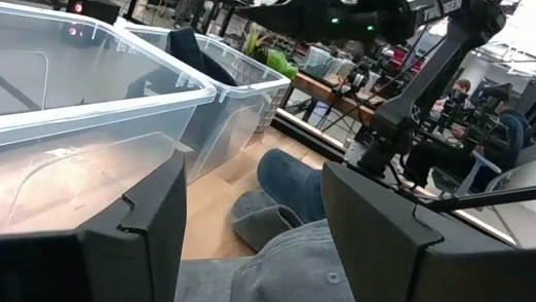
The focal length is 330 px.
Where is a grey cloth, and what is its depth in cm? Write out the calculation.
Position in the image: (263, 219)
Edges: (243, 238), (277, 204)
Size in the image = √((277 - 243)² + (238 - 204)²) = 48 px
Actual size ≈ 5.7 cm
Distance = focal length · actual size / size in the image = 330 · 5.7 / 48 = 39.2 cm
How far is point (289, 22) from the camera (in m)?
0.47
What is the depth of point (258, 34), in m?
0.74
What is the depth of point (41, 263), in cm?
4.0
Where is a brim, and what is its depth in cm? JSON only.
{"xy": [205, 275], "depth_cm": 27.2}
